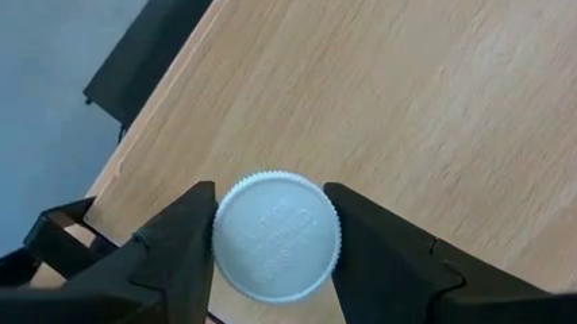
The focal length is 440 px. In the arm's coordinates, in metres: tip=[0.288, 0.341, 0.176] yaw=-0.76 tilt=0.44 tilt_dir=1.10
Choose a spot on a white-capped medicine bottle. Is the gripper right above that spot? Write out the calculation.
White-capped medicine bottle: pixel (273, 235)
Going straight down, the gripper lands at: (277, 204)
Gap right in the image ≈ 0.001 m
Gap up in the image ≈ -0.004 m
Image right, in the arm's axes = (cos(yaw), sin(yaw)) = (cos(-0.76), sin(-0.76)) = (0.725, -0.689)
Image up, in the arm's axes = (-sin(yaw), cos(yaw)) = (0.689, 0.725)
Move = gap right · image right + gap up · image up = 0.001 · (0.725, -0.689) + (-0.004) · (0.689, 0.725) = (-0.002, -0.004) m
Goal = tip + move = (0.288, 0.341) + (-0.002, -0.004) = (0.286, 0.337) m
Length of the move = √((-0.002)² + (-0.004)²) = 0.004 m
Lined up (within 0.02 m)? 0.004 < 0.02, so yes
